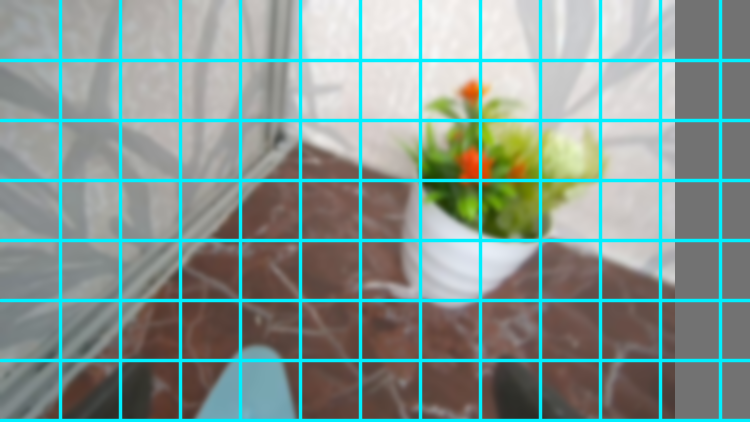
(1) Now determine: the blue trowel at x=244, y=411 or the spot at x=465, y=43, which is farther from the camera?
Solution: spot at x=465, y=43
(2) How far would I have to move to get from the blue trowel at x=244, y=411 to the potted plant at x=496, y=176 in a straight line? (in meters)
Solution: 0.250
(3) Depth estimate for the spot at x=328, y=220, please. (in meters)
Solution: 0.428
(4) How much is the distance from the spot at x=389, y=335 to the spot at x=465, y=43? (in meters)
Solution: 0.342
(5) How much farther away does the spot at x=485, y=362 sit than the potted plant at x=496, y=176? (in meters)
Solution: 0.059
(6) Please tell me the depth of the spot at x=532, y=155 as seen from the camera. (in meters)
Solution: 0.278
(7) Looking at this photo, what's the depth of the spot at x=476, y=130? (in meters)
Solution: 0.277
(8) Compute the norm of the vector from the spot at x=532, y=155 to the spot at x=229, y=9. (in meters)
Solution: 0.361
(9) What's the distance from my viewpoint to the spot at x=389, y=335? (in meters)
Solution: 0.335
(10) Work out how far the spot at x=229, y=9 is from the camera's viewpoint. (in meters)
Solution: 0.388
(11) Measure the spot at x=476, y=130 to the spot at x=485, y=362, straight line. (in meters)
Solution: 0.204
